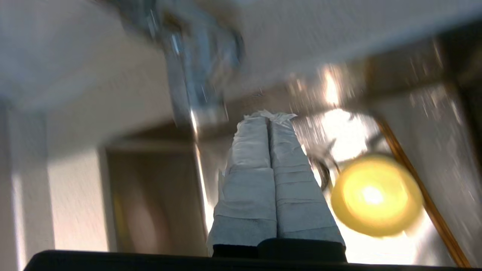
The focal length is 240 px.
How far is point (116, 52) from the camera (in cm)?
31.5
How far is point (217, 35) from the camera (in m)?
0.222
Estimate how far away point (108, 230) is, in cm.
38.9
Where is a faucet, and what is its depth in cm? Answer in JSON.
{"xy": [200, 43], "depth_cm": 20.5}
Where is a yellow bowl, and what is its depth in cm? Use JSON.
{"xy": [377, 200], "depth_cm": 37.6}
